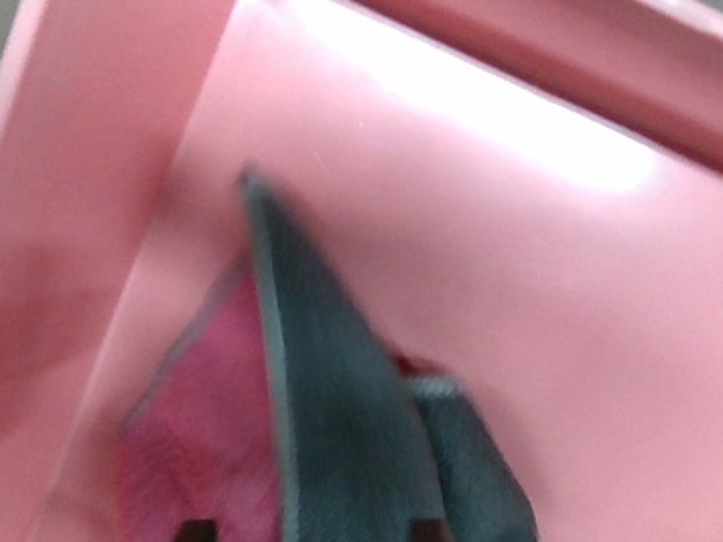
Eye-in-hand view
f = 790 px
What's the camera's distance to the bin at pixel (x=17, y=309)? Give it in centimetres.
17.8 cm

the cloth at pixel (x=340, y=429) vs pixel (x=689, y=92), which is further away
the cloth at pixel (x=340, y=429)

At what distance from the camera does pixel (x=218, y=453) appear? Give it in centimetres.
23.0 cm

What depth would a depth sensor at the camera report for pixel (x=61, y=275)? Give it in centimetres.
19.3 cm

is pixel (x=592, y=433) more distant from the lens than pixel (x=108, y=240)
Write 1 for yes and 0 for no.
1

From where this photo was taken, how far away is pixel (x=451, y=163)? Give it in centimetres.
23.2 cm

